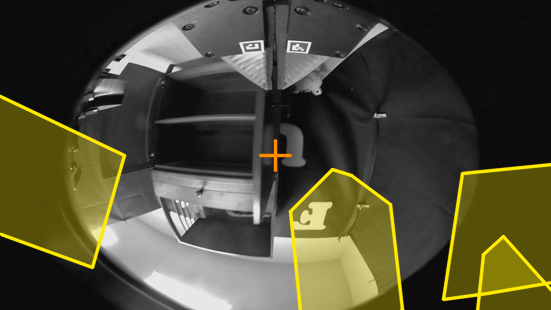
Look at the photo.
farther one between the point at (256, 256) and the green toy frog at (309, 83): the point at (256, 256)
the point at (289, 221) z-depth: 102.4 cm
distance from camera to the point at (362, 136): 80.1 cm
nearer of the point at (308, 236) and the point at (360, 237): the point at (360, 237)
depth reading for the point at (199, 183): 46.5 cm
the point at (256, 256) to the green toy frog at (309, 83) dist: 106.4 cm
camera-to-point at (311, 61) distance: 7.5 cm
